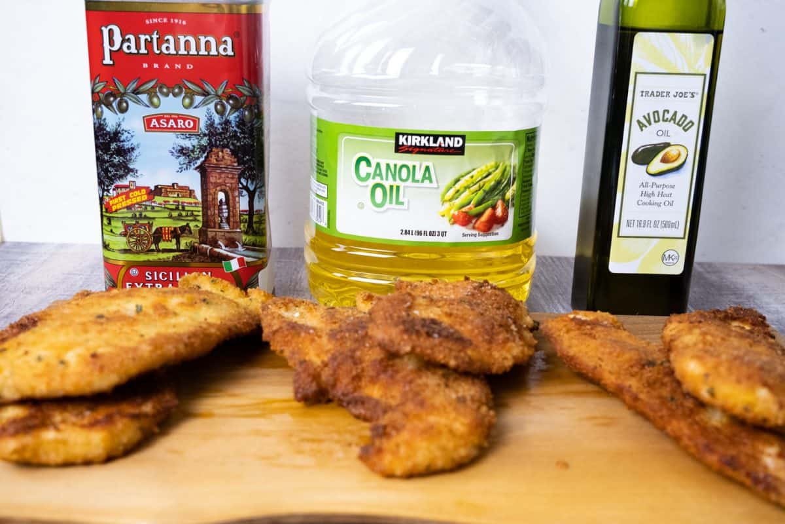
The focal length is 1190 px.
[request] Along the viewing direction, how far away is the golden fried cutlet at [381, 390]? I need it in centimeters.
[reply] 53.2
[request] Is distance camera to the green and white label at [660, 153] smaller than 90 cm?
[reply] yep
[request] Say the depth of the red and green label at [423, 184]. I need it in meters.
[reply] 0.653
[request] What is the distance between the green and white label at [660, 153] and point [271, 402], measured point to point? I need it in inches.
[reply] 10.3
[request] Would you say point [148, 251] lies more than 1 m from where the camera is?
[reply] nope
